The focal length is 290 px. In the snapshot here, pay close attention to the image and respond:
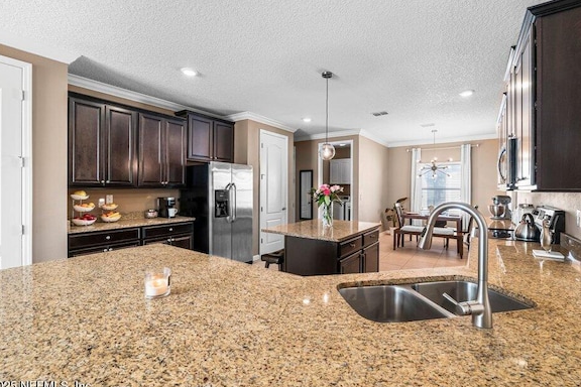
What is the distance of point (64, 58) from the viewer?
9.10 feet

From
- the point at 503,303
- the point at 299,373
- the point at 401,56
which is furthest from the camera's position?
the point at 401,56

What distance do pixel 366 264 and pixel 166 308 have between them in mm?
2654

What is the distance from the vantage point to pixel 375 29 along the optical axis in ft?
7.55

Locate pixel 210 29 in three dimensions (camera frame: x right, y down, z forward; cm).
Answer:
(-65, -134, 236)

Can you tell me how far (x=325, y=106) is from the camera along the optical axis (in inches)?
177

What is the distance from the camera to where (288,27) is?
2303 mm

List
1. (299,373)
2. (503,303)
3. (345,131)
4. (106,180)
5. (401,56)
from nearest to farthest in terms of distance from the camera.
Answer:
1. (299,373)
2. (503,303)
3. (401,56)
4. (106,180)
5. (345,131)

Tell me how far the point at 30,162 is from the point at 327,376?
3.10 meters

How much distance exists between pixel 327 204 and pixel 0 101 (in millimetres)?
3053

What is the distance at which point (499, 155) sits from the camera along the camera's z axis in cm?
301

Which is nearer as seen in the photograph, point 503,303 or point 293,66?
point 503,303

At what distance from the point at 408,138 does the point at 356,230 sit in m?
5.26

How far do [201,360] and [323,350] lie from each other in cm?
29

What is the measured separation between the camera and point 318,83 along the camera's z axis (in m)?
3.50

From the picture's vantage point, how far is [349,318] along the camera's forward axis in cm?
88

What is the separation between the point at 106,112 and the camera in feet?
11.3

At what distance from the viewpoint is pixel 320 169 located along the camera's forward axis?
6.88 meters

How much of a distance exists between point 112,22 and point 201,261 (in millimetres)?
2053

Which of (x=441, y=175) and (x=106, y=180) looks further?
(x=441, y=175)

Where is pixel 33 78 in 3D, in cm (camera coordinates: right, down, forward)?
(-228, -103, 264)

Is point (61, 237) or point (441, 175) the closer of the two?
point (61, 237)

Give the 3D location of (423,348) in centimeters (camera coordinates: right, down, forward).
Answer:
(34, 39, 72)
